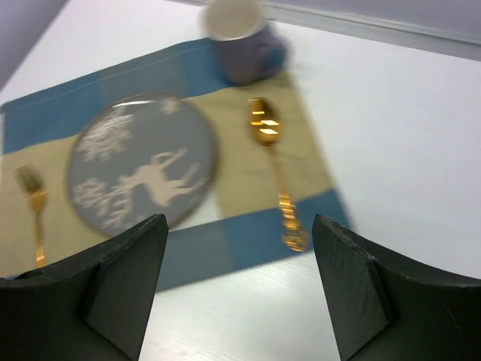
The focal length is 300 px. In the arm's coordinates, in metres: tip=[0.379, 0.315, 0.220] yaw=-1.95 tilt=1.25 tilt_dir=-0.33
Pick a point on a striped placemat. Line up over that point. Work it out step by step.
Striped placemat: pixel (237, 195)
Where the gripper would land: (267, 266)
Offset right in the image ~ -0.035 m
Offset up in the image ~ 0.086 m
Image right, in the arm's axes = (cos(yaw), sin(yaw)) = (cos(-1.95), sin(-1.95)) = (-0.370, -0.929)
Image up, in the arm's axes = (-sin(yaw), cos(yaw)) = (0.929, -0.370)
Move = offset right * image right + offset up * image up = -0.035 * (-0.370, -0.929) + 0.086 * (0.929, -0.370) = (0.093, 0.001) m
Goal = tip + move = (0.379, 0.315) + (0.093, 0.001) = (0.472, 0.316) m
Distance to move = sqrt(0.093**2 + 0.001**2) = 0.093 m
Lined up before moving (within 0.02 m)? 0.093 >= 0.02, so no
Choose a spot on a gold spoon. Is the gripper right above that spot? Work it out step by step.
Gold spoon: pixel (278, 180)
Where the gripper would land: (267, 266)
Offset right in the image ~ 0.017 m
Offset up in the image ~ 0.104 m
Image right, in the arm's axes = (cos(yaw), sin(yaw)) = (cos(-1.95), sin(-1.95)) = (-0.370, -0.929)
Image up, in the arm's axes = (-sin(yaw), cos(yaw)) = (0.929, -0.370)
Move = offset right * image right + offset up * image up = 0.017 * (-0.370, -0.929) + 0.104 * (0.929, -0.370) = (0.090, -0.054) m
Goal = tip + move = (0.379, 0.315) + (0.090, -0.054) = (0.469, 0.261) m
Distance to move = sqrt(0.090**2 + (-0.054)**2) = 0.105 m
Lined up (within 0.02 m)? 0.105 >= 0.02, so no
